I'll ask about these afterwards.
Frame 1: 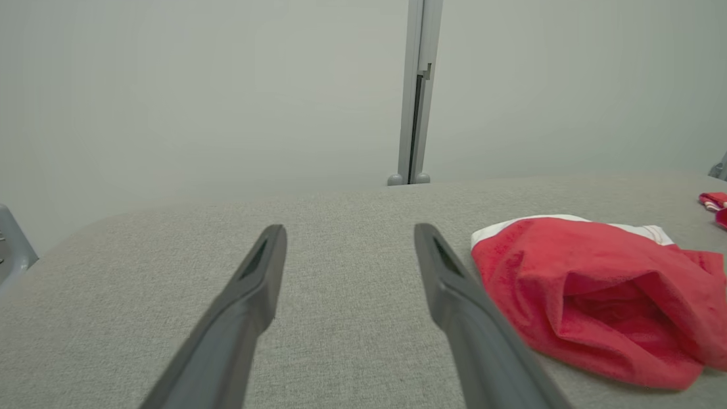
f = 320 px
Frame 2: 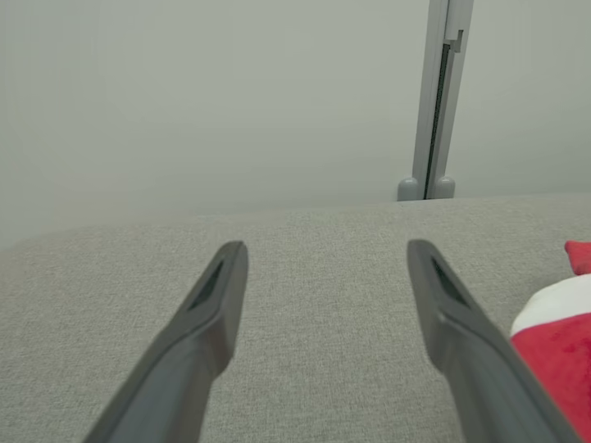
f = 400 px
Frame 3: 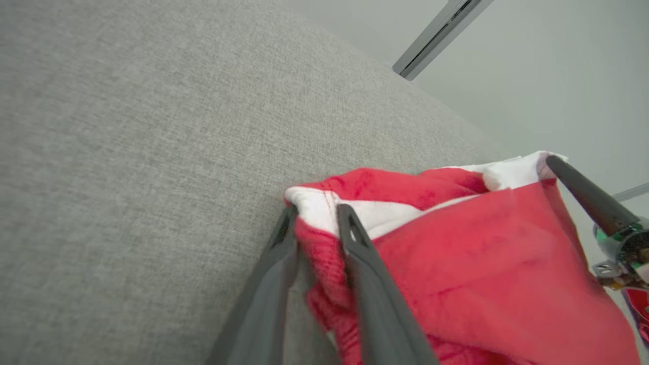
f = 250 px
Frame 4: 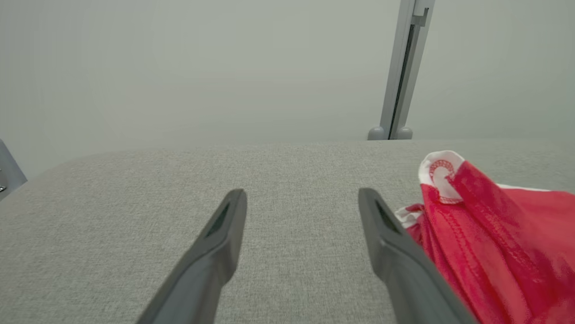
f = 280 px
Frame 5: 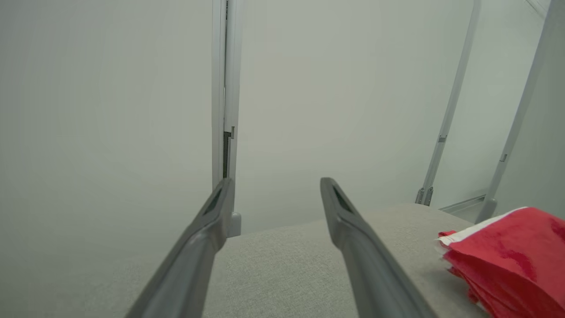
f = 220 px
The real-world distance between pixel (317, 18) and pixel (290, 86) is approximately 20.0 cm.
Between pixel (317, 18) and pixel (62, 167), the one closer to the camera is pixel (62, 167).
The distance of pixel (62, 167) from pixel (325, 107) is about 69.5 cm.
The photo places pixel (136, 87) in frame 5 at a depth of 47.3 cm.
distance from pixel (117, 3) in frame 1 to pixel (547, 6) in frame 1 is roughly 86.5 cm
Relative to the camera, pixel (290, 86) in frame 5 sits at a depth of 63.0 cm.
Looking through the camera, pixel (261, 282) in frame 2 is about 33.6 cm away.
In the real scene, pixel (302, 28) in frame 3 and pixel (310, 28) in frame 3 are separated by 1.2 cm, point to point.
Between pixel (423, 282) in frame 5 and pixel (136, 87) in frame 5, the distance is 63.7 cm.
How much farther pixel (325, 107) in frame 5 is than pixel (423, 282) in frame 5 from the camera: 42.9 cm.
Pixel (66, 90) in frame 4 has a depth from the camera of 67.2 cm.
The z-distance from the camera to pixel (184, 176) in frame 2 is 77.4 cm.
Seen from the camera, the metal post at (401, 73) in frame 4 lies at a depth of 64.6 cm.
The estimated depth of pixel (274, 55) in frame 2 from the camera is 65.8 cm.
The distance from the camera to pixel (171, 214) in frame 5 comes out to 59.7 cm.
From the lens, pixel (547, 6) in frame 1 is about 69.6 cm away.
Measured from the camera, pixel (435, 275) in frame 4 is 6.3 cm away.
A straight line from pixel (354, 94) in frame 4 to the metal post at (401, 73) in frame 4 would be 11.7 cm long.
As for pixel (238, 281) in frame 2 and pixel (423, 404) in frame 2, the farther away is pixel (423, 404) in frame 2.
